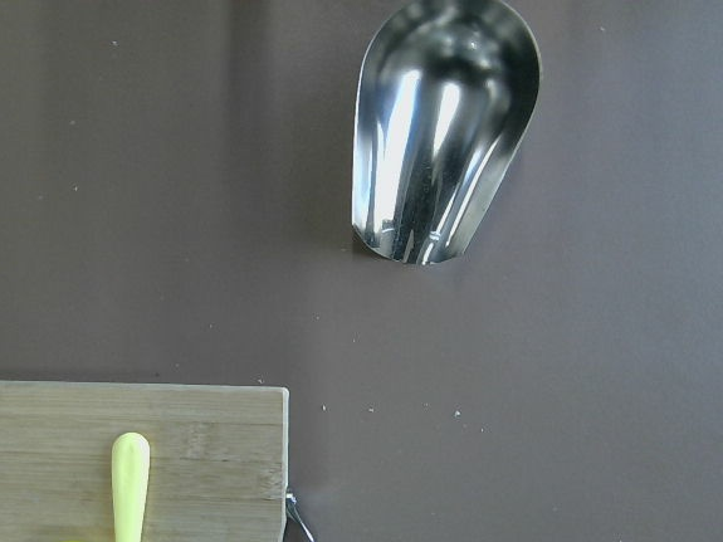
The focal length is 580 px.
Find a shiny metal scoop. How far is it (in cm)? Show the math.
Pixel: (450, 74)
Opposite edges: (356, 123), (520, 137)
Span in pixels = √((520 − 356)² + (137 − 123)²) = 165 px
Physical span ≈ 9.0 cm
Distance from the camera = focal length × physical span ÷ span in pixels = 580 × 9.0 ÷ 165 = 31.6 cm
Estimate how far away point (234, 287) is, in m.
0.361
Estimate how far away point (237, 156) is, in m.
0.362
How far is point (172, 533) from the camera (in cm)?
34.7
